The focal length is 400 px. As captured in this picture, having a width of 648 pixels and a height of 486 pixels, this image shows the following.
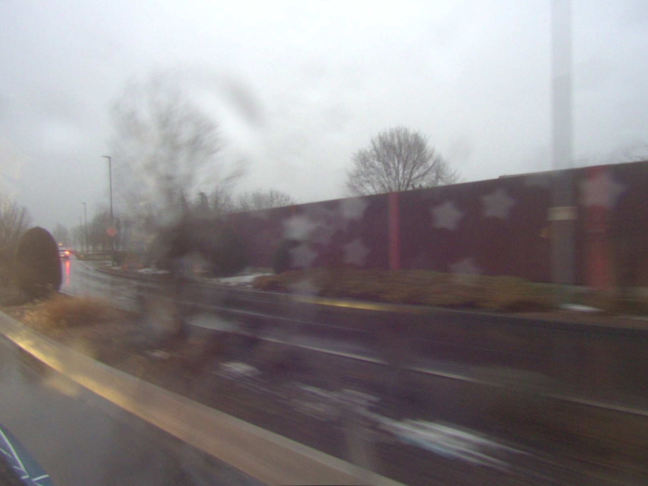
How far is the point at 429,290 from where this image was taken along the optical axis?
9.40 meters

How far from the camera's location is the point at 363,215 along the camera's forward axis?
47.9ft

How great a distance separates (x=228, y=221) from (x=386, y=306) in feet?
16.0

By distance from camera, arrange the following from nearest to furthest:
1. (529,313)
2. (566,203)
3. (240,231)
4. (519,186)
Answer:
(240,231), (529,313), (566,203), (519,186)

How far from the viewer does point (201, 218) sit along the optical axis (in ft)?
17.7

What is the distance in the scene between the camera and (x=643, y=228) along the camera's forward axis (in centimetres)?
836

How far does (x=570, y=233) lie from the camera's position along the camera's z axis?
942cm

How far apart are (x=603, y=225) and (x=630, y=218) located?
0.50 metres

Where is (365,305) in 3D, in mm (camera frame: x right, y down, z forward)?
(995, 1459, 9770)

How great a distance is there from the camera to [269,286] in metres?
13.1

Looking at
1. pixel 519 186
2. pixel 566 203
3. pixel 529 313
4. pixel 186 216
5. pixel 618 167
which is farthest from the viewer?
pixel 519 186

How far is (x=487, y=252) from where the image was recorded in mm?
10965

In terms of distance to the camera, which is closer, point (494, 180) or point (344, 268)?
point (494, 180)

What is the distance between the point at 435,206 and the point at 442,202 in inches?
12.0

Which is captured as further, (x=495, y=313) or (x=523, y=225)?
(x=523, y=225)

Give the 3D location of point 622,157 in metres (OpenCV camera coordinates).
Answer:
(6.39, -1.79, 8.58)

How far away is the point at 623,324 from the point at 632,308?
571mm

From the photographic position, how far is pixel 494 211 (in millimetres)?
10772

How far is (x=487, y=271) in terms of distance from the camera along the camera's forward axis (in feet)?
36.0

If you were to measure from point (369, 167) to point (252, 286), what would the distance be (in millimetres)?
35391

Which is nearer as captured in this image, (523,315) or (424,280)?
(523,315)

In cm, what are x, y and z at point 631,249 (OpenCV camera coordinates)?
(590, 12, 771)

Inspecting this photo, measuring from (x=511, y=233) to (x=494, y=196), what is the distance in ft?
3.52
